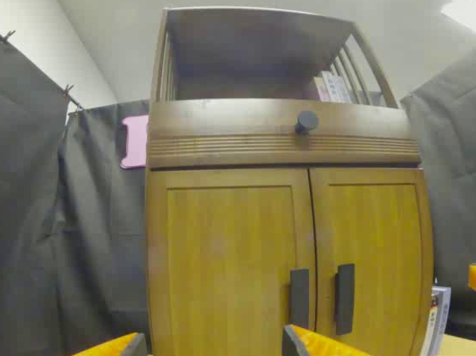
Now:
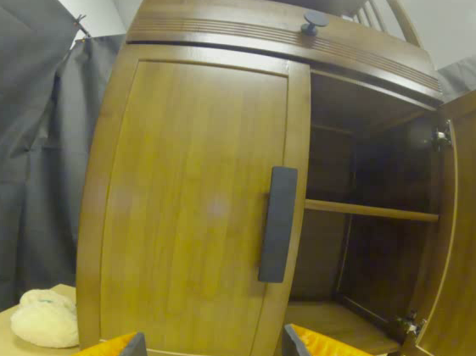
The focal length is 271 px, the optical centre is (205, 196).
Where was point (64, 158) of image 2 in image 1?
[84, 239]
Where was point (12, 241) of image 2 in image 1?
[52, 316]
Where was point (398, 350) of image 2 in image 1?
out of view
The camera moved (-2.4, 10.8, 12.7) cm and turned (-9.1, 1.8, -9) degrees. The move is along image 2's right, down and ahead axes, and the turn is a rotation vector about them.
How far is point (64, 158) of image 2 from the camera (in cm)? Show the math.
Same point in image 1: (84, 239)
Lens distortion: too large to triangulate
Estimated depth ≈ 84.9 cm
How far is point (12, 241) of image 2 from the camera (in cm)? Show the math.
Same point in image 1: (52, 316)
Lens distortion: too large to triangulate
Estimated depth ≈ 68.7 cm
